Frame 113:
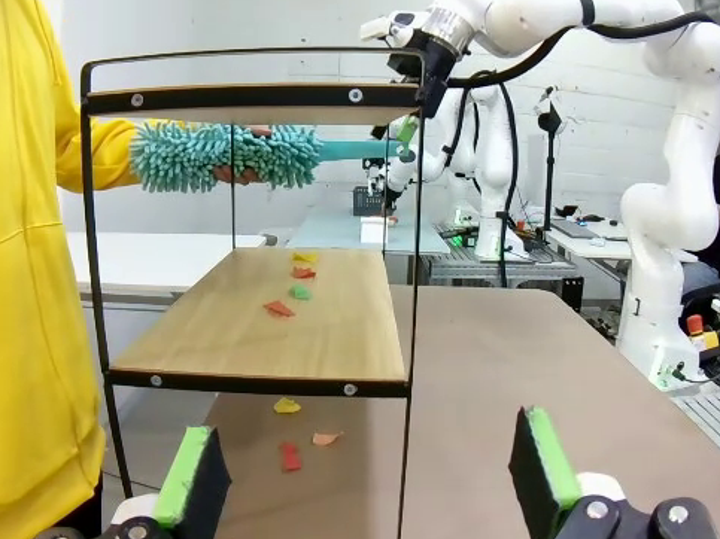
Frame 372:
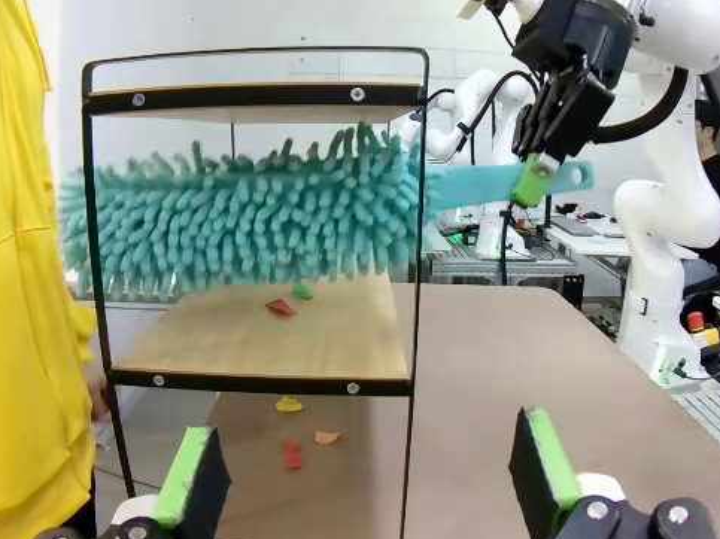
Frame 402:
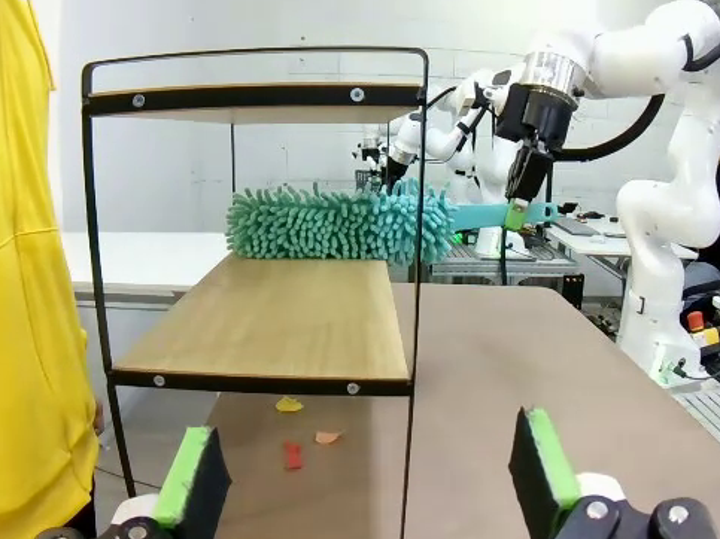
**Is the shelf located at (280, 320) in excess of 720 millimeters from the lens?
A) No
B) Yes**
A)

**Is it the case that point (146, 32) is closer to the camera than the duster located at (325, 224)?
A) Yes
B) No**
B)

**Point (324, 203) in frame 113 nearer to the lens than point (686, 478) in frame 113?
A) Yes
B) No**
B)

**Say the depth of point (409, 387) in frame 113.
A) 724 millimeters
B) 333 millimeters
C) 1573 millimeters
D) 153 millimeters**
B)

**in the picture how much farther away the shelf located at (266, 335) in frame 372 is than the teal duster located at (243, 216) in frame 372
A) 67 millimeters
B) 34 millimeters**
A)

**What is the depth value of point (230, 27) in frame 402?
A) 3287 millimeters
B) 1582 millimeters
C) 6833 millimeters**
A)

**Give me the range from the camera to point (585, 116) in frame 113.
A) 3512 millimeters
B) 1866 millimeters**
A)

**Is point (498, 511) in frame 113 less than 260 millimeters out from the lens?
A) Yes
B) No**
B)

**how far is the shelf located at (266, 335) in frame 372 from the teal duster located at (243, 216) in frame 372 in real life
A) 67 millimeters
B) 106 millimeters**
B)

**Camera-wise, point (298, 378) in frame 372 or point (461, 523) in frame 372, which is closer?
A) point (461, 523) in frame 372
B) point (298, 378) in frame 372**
B)

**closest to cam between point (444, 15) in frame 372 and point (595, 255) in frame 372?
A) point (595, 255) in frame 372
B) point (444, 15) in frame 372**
A)

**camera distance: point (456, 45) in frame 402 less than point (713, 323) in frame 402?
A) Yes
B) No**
B)

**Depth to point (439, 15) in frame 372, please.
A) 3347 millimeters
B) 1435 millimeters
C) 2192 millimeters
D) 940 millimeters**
A)

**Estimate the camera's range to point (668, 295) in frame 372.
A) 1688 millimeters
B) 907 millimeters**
B)

